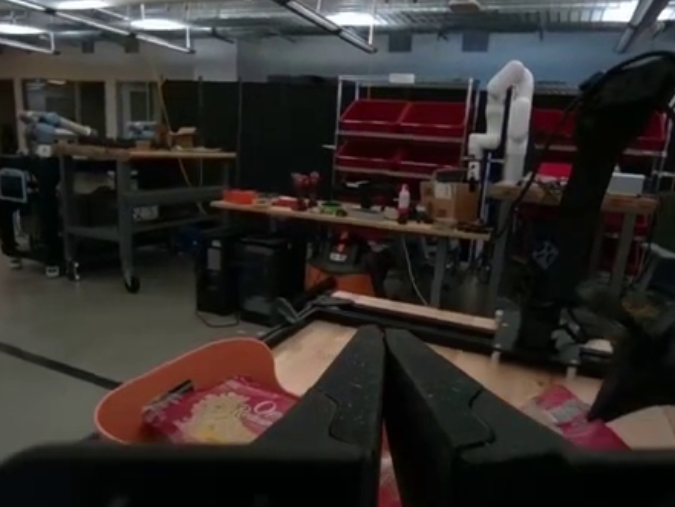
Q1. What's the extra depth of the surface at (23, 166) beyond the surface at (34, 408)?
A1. 176 centimeters

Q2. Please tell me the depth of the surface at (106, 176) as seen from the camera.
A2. 387 centimeters

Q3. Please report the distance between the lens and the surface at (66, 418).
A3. 205 centimeters

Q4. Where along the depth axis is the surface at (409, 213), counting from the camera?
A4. 322 centimeters

